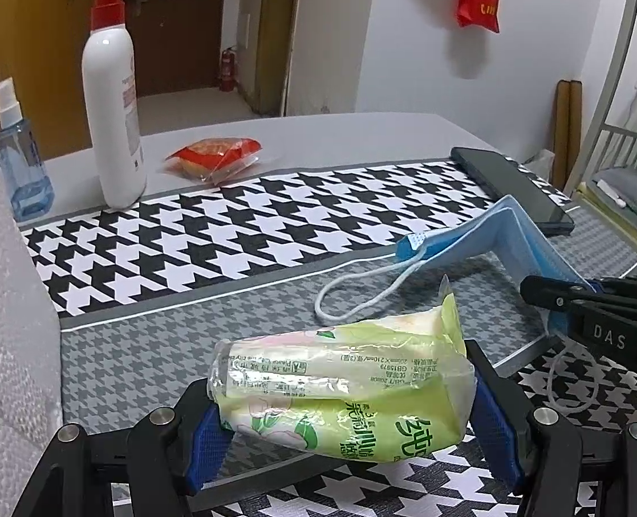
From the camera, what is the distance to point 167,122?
8.056 feet

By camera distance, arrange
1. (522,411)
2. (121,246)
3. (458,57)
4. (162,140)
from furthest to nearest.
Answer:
1. (458,57)
2. (162,140)
3. (121,246)
4. (522,411)

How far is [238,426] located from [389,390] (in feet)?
0.135

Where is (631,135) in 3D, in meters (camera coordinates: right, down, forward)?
(1.419, -0.570, 1.054)

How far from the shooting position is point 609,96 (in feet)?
2.655

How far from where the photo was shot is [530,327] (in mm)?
194

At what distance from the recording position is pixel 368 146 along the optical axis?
15.12 inches

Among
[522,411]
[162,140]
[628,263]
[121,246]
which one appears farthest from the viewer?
[162,140]

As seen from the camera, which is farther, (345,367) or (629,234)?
(629,234)

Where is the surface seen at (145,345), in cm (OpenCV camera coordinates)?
(-9.3, 4.6, 16.8)

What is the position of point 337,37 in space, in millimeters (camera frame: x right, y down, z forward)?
(59, -925, 1264)

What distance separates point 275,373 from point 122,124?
230 mm

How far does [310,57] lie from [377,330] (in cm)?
176.1

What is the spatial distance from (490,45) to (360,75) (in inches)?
26.84

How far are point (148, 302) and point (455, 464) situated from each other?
185 mm

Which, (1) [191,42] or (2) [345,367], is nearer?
(2) [345,367]

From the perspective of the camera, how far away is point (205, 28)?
2841 mm

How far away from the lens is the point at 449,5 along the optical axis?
106.0cm

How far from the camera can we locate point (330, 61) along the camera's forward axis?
136.5 centimetres

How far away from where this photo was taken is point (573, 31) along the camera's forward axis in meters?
1.298

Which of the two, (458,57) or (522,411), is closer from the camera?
(522,411)

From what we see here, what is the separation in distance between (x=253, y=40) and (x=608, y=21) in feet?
8.541

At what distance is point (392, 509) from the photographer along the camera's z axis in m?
0.115
